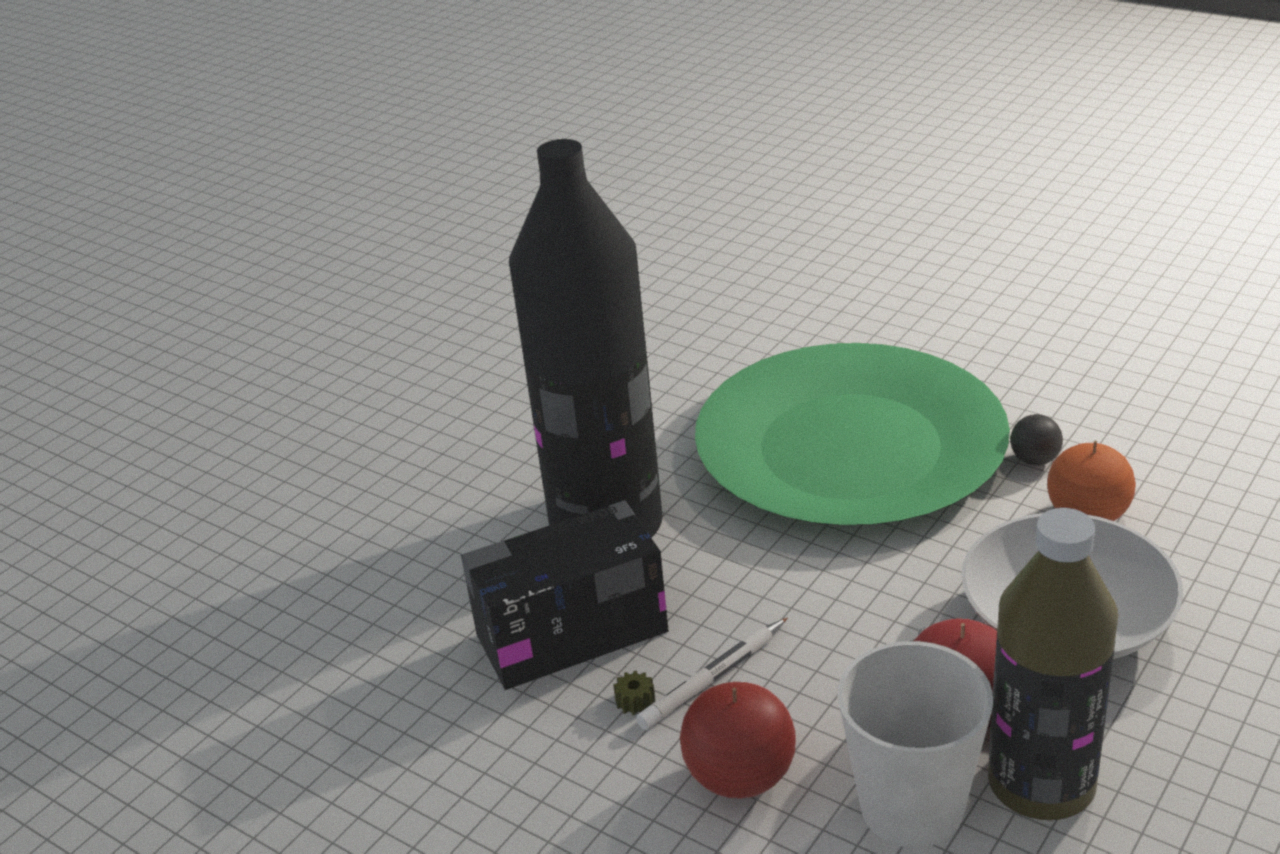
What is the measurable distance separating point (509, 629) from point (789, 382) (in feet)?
1.28

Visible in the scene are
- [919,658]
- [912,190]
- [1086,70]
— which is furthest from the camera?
[1086,70]

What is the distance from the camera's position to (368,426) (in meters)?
1.32

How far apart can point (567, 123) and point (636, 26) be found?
0.30 meters

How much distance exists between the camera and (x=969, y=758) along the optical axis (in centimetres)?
86.4

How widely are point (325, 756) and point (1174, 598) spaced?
56.8cm

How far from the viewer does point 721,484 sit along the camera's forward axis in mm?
1174

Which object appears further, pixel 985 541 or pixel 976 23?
pixel 976 23

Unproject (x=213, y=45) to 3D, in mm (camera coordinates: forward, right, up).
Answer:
(2107, -583, 522)

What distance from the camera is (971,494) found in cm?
117.3

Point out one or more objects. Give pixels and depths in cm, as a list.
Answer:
- ball (1036, 439): 117.0 cm

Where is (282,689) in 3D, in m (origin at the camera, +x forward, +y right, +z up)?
(1.063, -0.247, -0.181)

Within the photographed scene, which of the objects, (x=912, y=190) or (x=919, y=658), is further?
(x=912, y=190)

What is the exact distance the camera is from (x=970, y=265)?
1452 mm

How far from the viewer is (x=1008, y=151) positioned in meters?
1.64

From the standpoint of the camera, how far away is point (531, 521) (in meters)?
1.19

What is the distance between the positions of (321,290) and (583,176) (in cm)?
57.9

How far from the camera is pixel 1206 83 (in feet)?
5.70
